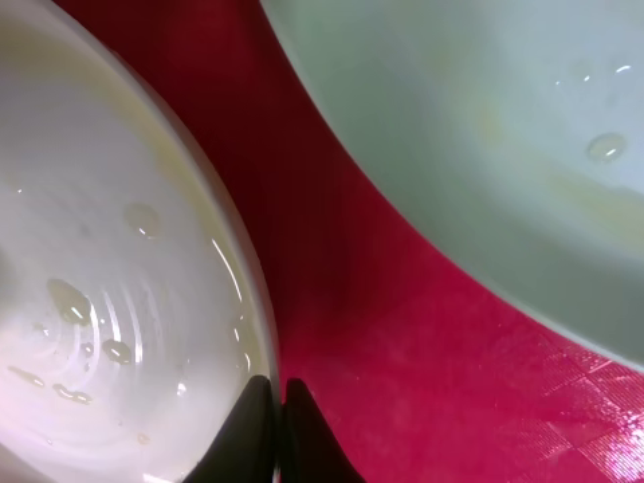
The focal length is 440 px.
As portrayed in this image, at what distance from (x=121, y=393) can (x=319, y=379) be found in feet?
0.20

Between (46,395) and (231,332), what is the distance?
0.08 metres

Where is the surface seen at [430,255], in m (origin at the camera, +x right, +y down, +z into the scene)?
(0.022, 0.003, 0.092)

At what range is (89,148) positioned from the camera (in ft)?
0.33

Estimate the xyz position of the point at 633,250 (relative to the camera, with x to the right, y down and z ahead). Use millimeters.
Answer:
(51, 1, 78)

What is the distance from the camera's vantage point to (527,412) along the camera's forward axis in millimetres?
99

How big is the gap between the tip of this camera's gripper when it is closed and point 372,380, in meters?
0.03

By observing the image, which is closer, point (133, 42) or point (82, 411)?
point (133, 42)

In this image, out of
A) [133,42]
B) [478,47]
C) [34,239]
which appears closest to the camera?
[478,47]

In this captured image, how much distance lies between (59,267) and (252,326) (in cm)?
5.9

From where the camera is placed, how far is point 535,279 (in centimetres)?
7.4

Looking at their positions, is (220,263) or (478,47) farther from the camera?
(220,263)

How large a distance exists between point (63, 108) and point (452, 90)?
8.8cm

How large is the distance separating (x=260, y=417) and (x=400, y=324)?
4.0cm

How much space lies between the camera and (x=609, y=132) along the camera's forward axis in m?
0.07

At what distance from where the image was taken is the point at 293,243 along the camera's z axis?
0.10m

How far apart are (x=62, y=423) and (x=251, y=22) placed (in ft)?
0.45

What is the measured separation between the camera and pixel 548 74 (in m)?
0.07

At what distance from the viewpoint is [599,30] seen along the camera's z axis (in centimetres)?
7.1

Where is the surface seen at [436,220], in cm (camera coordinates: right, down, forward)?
(1.8, -0.3, 7.3)

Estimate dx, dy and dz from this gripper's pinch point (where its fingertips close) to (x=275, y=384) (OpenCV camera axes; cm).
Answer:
(-0.1, 0.1, 1.4)

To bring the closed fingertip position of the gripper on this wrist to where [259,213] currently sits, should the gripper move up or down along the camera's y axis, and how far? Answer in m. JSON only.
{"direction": "up", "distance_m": 0.041}

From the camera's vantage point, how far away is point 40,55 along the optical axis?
95mm

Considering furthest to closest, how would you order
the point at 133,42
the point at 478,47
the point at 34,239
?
the point at 34,239
the point at 133,42
the point at 478,47

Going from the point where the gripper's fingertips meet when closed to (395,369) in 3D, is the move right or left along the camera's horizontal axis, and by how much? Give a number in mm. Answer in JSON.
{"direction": "right", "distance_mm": 27}

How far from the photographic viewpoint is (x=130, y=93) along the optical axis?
9.4cm

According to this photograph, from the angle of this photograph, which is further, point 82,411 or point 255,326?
point 82,411
